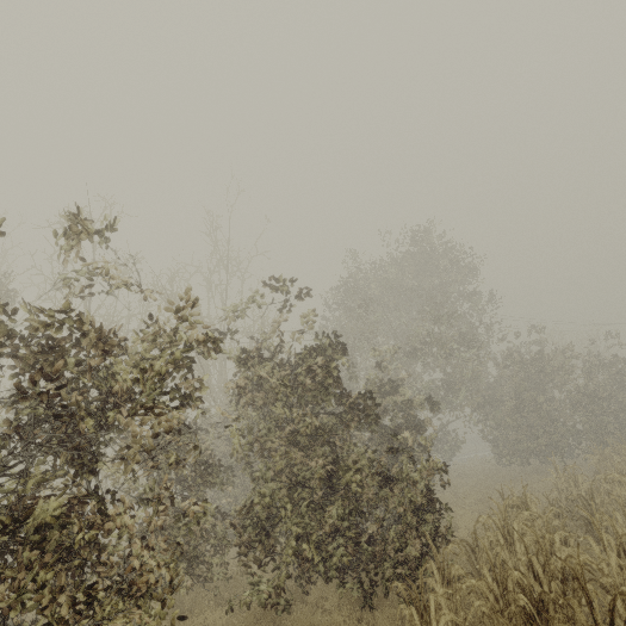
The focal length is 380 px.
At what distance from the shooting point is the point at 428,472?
7010 mm

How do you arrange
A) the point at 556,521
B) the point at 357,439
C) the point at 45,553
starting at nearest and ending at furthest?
the point at 45,553 → the point at 556,521 → the point at 357,439

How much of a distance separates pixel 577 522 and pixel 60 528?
39.2ft

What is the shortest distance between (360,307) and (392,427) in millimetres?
7837

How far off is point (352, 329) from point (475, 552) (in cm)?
1342

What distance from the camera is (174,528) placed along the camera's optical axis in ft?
24.4

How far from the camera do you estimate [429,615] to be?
4.58m

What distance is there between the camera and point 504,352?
20472mm

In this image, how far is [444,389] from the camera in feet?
61.0

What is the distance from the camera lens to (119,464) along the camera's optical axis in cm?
399

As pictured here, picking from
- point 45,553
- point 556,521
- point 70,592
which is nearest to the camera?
point 45,553

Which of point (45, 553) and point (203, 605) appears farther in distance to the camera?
point (203, 605)

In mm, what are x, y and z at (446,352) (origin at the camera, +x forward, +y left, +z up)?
(17124, -6061, -1808)

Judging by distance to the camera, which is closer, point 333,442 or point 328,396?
point 328,396

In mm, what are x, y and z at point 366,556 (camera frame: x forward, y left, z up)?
(7312, -1035, -4632)

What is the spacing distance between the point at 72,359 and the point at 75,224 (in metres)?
1.38

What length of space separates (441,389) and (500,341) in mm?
4030

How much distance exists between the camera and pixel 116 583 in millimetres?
4284

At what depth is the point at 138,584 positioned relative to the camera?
415cm

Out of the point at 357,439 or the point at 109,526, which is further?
the point at 357,439

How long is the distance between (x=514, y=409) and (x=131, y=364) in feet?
63.1

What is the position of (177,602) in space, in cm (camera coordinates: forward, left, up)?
(925, 320, -688)

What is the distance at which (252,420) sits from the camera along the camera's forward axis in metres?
10.2
